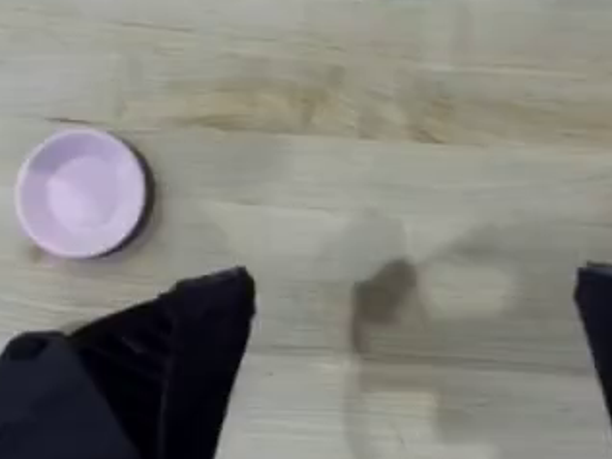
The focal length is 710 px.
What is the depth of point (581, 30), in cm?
44.4
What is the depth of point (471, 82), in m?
0.443
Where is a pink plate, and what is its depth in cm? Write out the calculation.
Position in the image: (80, 196)
Edges: (16, 194), (146, 194)
Size in the image = 146 - 16 = 130 px
Real size ~ 8.1 cm
Distance from the camera = focal length * real size / size in the image = 710 * 8.1 / 130 = 44.2 cm
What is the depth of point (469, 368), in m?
0.428
